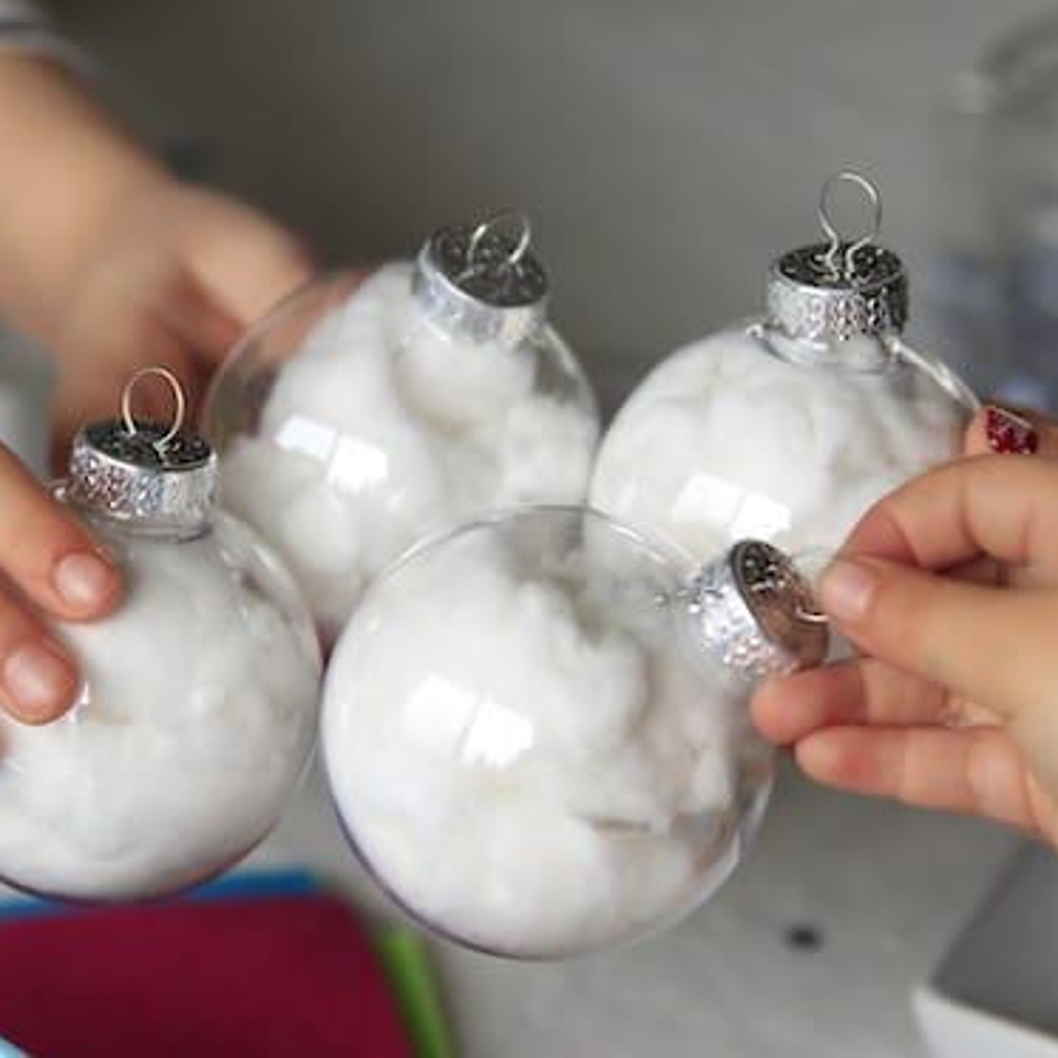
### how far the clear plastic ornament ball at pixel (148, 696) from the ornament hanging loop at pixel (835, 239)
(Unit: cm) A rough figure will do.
Somewhere around 14 cm.

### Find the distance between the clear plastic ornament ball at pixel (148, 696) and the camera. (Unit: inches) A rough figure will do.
It's roughly 21 in from the lens.

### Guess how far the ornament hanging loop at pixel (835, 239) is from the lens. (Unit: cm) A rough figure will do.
The camera is 58 cm from the ornament hanging loop at pixel (835, 239).

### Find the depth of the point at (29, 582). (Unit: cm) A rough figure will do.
Around 54 cm.

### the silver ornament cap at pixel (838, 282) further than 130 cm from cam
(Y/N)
N.

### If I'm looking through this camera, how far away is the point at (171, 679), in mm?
Somewhere near 540 mm.

